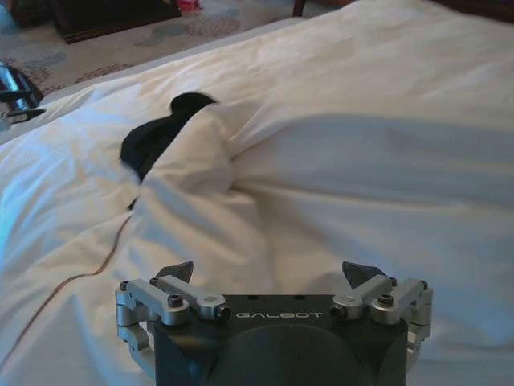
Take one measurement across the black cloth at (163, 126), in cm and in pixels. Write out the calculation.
Actual span ~ 23.0 cm
Edges: (127, 165), (196, 92)
Span in pixels = sqrt((196 - 127)**2 + (165 - 92)**2) = 100 px
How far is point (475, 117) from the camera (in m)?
0.32
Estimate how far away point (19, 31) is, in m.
2.96
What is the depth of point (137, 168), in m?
0.65
